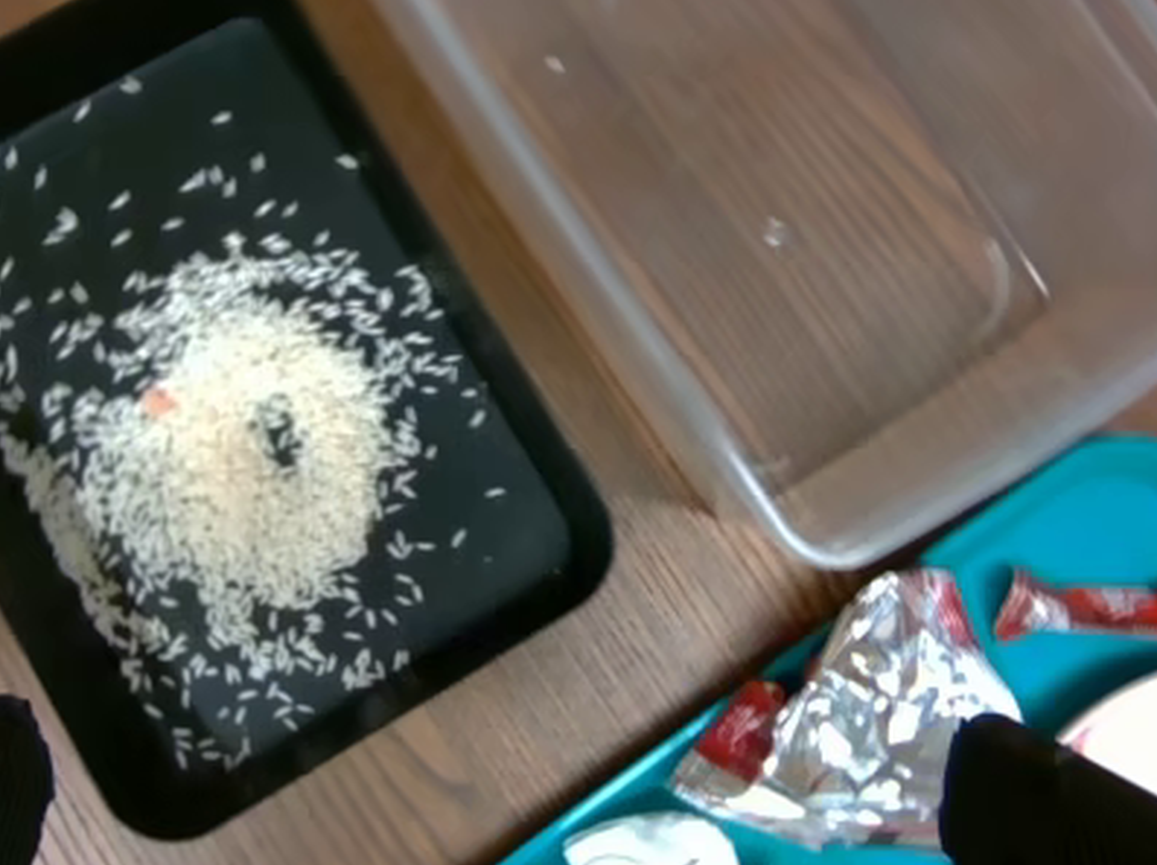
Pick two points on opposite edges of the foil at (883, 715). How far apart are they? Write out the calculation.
Actual size ~ 9.9 cm
Opposite edges: (784, 834), (966, 618)
Size in the image = sqrt((966 - 784)**2 + (834 - 618)**2) = 282 px
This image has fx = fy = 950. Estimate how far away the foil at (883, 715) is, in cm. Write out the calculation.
Distance from the camera = focal length * actual size / size in the image = 950 * 9.9 / 282 = 33.4 cm
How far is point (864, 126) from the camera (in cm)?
37.4
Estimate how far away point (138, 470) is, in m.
0.346
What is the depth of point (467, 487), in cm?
35.0
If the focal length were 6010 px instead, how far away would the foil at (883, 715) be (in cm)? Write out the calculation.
Distance from the camera = focal length * actual size / size in the image = 6010 * 9.9 / 282 = 211.0 cm
